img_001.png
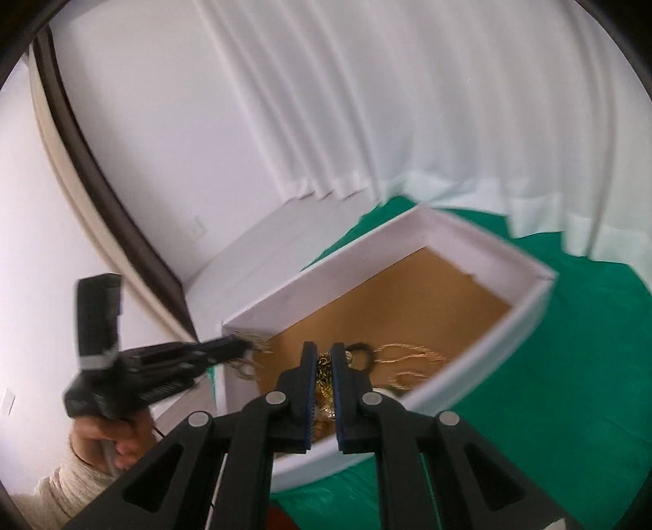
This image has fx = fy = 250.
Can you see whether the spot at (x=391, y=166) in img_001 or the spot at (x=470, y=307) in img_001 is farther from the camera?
The spot at (x=391, y=166) in img_001
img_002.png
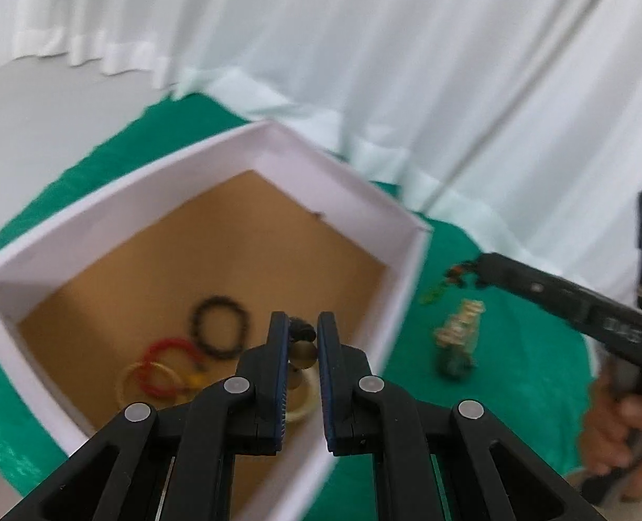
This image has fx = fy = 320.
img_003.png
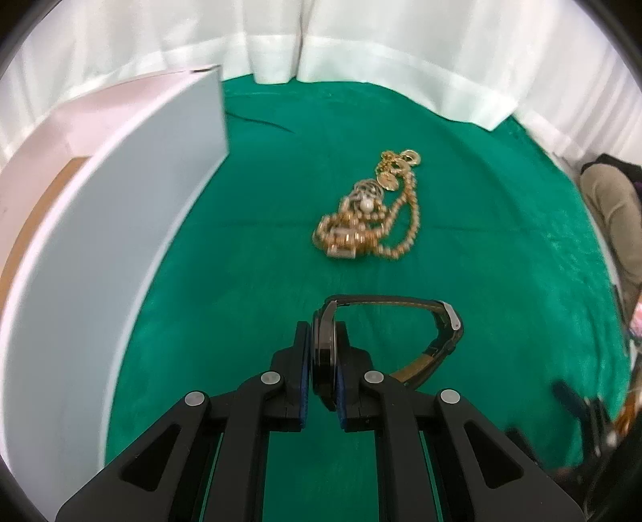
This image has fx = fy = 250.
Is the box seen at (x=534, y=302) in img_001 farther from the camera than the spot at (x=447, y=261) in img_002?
No
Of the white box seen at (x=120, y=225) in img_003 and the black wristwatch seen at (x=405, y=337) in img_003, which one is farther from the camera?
The black wristwatch
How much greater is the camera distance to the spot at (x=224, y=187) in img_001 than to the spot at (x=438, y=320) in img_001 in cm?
64.6 centimeters
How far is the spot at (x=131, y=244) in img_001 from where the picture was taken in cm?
81.2 centimeters
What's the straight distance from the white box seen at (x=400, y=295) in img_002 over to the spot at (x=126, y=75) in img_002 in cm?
78.5 centimeters
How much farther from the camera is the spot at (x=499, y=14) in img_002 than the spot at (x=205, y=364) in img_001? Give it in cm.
21.5 centimeters
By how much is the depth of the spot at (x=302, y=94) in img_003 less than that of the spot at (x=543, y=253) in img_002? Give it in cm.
38.2 centimeters
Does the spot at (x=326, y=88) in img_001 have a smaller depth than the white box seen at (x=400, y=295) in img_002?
No
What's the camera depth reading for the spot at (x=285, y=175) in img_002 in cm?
50.9 centimeters
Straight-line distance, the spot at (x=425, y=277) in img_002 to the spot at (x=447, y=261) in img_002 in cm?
10.3 centimeters
